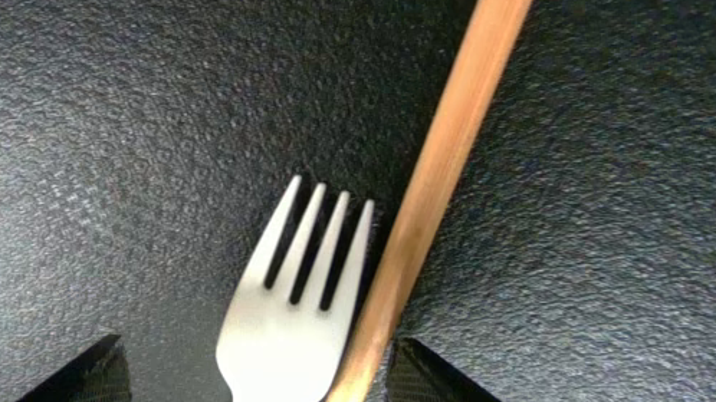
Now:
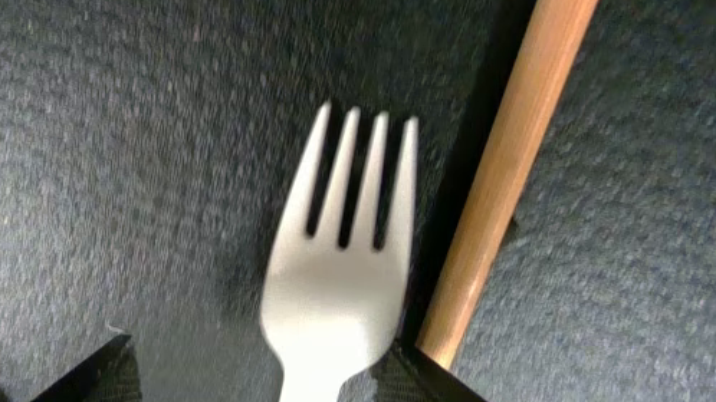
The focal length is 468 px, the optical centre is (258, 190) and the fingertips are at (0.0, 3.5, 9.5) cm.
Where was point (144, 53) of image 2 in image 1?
[135, 91]
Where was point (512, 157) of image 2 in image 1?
[416, 225]
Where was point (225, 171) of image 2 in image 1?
[195, 199]
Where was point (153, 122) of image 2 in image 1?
[137, 149]
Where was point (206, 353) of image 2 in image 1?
[175, 364]
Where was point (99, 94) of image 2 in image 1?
[92, 121]
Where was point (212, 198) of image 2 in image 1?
[182, 221]
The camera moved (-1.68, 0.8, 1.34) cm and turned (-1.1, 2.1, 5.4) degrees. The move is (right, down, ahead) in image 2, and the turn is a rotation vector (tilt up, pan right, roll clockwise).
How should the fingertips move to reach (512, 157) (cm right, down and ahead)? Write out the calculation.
Match in image 1: (416, 225)
Lens distortion: small
With the camera's turn undone = (416, 225) rotated by (1.1, -2.1, -5.4) degrees = (399, 202)
Parallax in x = 399 - 512 = -113 px
Pixels from centre = 399 - 258 = 141 px
Depth = (focal length * move right - pixels from centre * move ahead) / parallax = (468 * (-1.68) - 141 * 1.34) / (-113) = (-786.24 - 188.94) / (-113) = -975.18 / (-113) = 8.6 cm
Right of the camera = (x - centre x) * depth / focal length = (512 - 258) * 8.6 / 468 = 4.7 cm
Down from the camera = (y - centre y) * depth / focal length = (157 - 190) * 8.6 / 468 = -0.6 cm
Offset = (right, down, depth) - fingertips = (4.7, -0.6, 8.6) - (0.0, 3.5, 9.5) = (4.7, -4.1, -0.9) cm
Is that point where the fingertips would close? no
